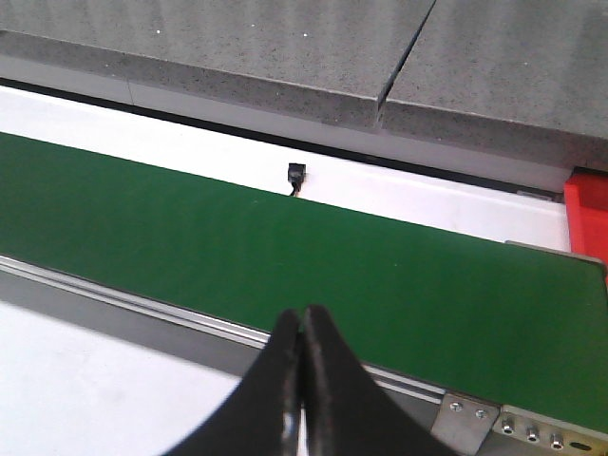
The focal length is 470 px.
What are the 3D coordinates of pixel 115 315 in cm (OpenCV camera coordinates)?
(-15.0, 8.0, 38.0)

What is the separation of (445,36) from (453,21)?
65mm

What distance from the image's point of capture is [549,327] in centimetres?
33.3

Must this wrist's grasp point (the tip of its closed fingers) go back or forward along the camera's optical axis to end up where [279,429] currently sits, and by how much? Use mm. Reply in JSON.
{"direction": "back", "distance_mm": 51}

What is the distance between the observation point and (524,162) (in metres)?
0.528

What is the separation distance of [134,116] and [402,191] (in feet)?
1.316

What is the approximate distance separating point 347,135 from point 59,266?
14.07 inches

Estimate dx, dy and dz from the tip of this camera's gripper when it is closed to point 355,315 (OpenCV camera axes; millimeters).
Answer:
(36, 39, 221)

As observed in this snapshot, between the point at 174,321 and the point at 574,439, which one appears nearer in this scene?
the point at 574,439

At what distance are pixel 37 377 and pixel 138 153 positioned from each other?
31.7 centimetres

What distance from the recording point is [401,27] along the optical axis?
69.2 cm

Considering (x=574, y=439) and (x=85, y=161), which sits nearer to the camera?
(x=574, y=439)

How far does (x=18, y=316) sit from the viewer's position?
41.9 cm

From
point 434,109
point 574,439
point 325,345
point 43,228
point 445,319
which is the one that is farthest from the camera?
point 434,109

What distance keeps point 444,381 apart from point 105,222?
301 millimetres

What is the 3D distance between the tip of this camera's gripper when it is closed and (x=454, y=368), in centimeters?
22.5

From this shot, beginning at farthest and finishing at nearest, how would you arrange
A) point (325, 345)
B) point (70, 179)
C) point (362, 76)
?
point (362, 76) > point (70, 179) > point (325, 345)

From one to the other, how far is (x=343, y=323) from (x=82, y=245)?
224 millimetres

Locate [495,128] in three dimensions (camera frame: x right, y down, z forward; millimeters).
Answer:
(207, -94, 503)

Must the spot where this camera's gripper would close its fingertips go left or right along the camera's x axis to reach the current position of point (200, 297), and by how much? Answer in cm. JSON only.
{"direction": "left", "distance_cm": 7.8}

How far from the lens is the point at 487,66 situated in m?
0.592

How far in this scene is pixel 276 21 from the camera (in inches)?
27.83

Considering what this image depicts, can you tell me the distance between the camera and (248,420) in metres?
0.068

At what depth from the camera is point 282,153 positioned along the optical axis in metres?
0.613

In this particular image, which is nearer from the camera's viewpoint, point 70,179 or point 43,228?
point 43,228

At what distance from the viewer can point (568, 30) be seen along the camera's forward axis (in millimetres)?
691

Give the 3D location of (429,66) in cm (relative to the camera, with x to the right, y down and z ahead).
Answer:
(16.1, -18.8, 58.9)
